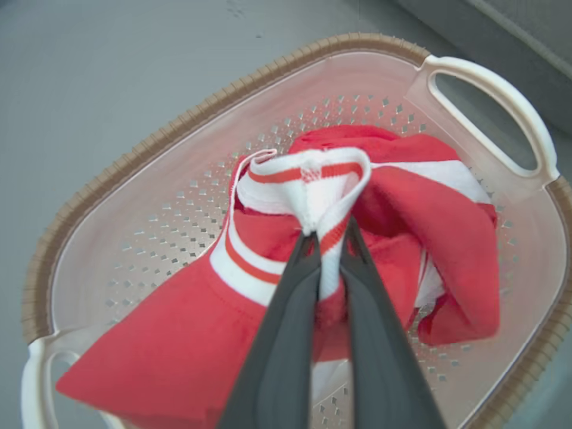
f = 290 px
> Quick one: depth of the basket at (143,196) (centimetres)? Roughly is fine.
20 centimetres
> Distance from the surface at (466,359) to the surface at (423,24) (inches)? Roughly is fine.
16 inches
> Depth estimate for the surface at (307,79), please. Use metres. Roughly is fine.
0.21 metres
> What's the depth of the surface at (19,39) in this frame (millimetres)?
449 millimetres
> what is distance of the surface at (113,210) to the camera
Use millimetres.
186 millimetres
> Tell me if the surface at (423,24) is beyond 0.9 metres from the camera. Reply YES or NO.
NO
